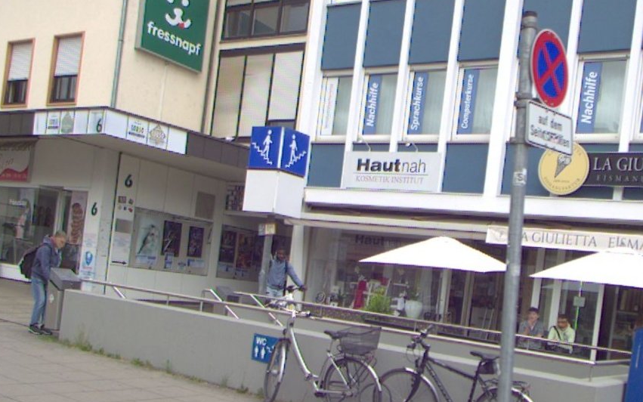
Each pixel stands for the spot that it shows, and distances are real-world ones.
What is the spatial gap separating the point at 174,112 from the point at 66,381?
12126mm

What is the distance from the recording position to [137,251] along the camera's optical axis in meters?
18.3

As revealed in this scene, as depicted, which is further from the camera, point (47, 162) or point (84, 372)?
point (47, 162)

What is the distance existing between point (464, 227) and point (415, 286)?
8.80 ft

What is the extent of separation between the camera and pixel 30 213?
1928 centimetres

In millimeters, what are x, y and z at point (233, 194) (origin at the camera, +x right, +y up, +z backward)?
(-2349, 125, -20313)

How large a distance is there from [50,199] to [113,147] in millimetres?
6325

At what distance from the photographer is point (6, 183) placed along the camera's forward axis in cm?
1989

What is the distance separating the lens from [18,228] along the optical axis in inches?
842

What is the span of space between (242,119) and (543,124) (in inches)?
622

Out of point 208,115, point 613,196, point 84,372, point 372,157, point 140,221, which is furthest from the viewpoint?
point 208,115

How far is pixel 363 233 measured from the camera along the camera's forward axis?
18.5 metres

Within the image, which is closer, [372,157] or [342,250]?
[372,157]

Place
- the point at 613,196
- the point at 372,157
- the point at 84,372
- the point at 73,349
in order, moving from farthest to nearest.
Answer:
1. the point at 372,157
2. the point at 613,196
3. the point at 73,349
4. the point at 84,372

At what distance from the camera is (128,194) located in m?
18.0

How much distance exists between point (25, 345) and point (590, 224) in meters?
10.1

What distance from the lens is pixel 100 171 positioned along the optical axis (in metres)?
17.7

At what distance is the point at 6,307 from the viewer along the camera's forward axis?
46.8ft

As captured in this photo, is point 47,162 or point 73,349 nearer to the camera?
point 73,349

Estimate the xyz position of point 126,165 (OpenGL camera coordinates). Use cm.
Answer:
(-452, 74, -1793)

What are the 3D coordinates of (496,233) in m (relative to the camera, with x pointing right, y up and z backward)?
(3.33, -0.60, -14.00)

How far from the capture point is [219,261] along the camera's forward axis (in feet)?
66.9

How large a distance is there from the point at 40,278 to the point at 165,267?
770 centimetres
